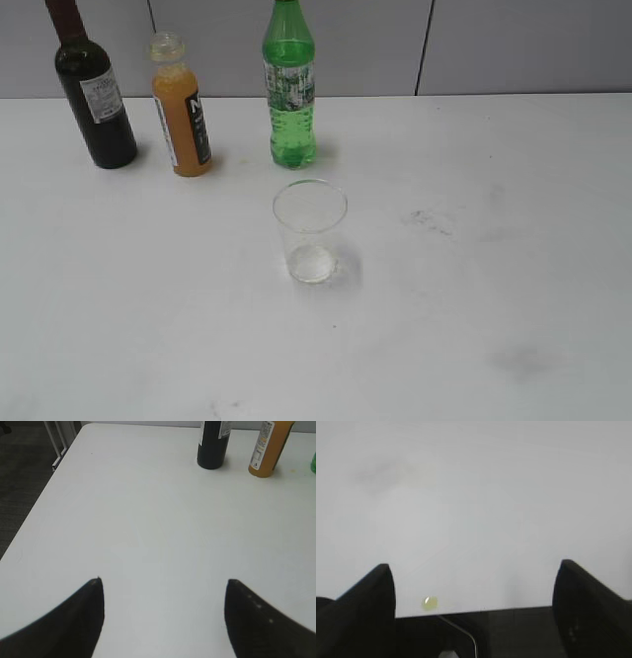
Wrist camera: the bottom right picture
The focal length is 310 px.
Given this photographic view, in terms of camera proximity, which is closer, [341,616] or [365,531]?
[341,616]

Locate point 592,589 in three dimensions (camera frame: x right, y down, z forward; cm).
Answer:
(3.7, 1.5, 9.7)

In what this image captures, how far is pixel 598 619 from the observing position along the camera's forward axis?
8.8 centimetres

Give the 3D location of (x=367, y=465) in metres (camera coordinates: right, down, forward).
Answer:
(-0.103, -0.072, 0.300)

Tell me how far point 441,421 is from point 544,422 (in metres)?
0.101

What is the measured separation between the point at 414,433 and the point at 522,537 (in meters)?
0.145

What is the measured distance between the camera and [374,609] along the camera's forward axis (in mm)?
98

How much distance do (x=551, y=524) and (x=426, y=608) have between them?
137mm

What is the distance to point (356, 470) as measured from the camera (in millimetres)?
300

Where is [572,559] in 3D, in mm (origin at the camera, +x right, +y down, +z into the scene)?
(89, 17, 283)

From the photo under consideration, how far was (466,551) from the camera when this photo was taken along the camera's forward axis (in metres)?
0.288

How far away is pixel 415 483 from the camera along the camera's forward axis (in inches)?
11.67

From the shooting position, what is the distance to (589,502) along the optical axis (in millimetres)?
286

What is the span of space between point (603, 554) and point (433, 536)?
15.6 centimetres

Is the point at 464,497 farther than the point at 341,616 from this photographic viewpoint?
Yes

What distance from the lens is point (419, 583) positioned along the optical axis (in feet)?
0.945

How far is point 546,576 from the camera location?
283 millimetres

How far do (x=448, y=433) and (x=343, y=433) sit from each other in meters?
0.104

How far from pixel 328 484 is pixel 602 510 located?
0.260 m

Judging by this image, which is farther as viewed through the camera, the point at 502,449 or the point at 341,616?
the point at 502,449

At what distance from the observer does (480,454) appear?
29.6 cm
